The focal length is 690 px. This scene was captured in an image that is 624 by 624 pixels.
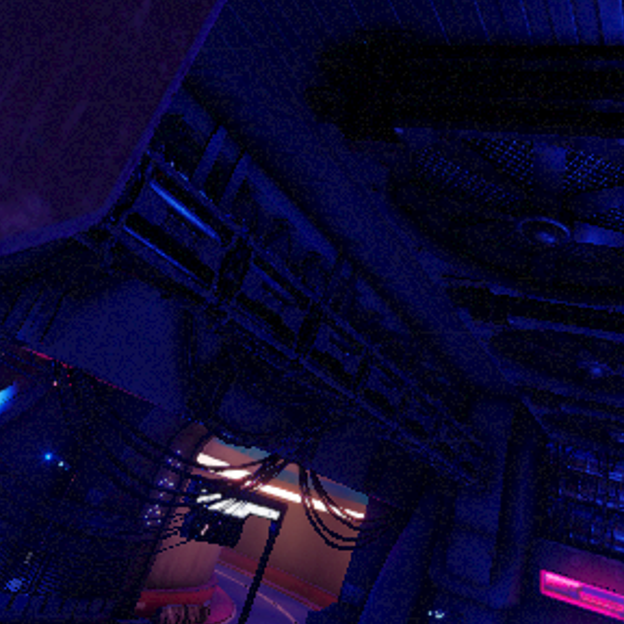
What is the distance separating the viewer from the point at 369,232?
14438mm

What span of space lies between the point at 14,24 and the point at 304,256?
1380 cm

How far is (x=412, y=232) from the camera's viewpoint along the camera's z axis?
10.8 meters

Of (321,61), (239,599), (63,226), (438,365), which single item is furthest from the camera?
(239,599)

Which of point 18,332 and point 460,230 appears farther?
point 18,332

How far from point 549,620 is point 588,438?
342 inches

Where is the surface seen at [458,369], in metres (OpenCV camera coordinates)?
(4.93, 1.79, 22.78)

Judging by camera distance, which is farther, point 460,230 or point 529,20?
point 460,230

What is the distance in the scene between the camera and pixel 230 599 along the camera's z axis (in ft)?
184

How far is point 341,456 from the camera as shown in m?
22.8

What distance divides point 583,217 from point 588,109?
284 centimetres

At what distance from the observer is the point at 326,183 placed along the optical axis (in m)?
12.9

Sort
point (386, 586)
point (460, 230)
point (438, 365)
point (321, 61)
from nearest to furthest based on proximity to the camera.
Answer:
point (321, 61) < point (460, 230) < point (438, 365) < point (386, 586)

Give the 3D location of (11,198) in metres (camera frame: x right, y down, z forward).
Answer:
(-1.08, -0.44, 2.75)

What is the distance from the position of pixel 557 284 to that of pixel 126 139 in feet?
30.9

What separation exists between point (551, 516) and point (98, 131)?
2682 cm

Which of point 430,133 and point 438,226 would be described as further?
point 438,226

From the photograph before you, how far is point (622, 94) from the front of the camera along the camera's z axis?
6352mm

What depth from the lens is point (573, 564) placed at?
2529 cm

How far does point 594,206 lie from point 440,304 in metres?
8.73

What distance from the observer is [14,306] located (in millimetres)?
12434

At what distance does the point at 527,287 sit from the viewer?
37.0ft

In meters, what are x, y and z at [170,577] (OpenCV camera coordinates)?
(-7.38, 14.40, 43.04)
